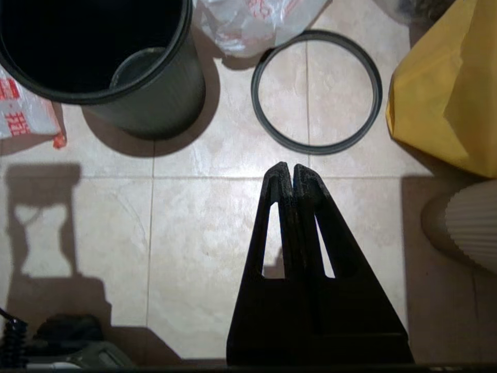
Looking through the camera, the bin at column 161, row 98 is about 47.1 cm away.
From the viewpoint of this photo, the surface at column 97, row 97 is 39.5 cm away.
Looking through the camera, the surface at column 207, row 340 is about 61.3 cm away.
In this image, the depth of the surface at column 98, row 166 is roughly 67.0 cm.
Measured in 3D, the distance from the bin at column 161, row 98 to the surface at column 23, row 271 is 45.2 cm.
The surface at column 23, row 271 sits 64.9 cm from the camera.
